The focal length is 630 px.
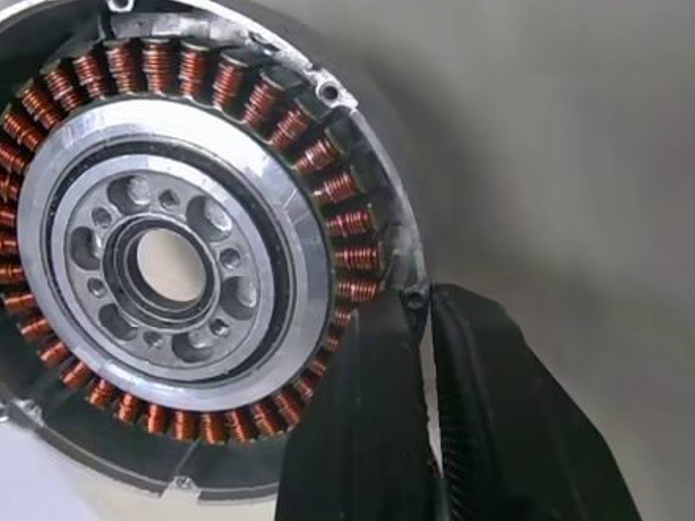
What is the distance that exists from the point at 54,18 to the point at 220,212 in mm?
43

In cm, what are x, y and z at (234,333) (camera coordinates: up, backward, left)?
(-1.3, -10.9, 2.0)

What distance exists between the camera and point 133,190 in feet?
0.35

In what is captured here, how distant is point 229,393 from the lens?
11.3 cm

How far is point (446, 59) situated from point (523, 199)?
0.03 metres

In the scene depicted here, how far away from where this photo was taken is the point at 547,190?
4.70 inches

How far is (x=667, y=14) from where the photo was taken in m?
0.09

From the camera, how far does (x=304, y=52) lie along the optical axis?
92 mm

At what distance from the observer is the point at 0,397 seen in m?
0.12

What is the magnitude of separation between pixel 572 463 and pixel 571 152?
0.218ft

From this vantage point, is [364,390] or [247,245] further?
[247,245]

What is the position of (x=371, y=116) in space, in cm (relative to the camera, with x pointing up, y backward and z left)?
(2.2, -9.3, -0.4)

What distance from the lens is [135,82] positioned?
0.324 feet

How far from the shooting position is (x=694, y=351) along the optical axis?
114 millimetres

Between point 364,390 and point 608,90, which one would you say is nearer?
point 364,390

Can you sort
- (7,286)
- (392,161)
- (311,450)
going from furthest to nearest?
(7,286)
(392,161)
(311,450)

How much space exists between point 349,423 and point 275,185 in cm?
4.4

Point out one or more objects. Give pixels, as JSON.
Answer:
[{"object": "motor housing", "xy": [161, 251]}]
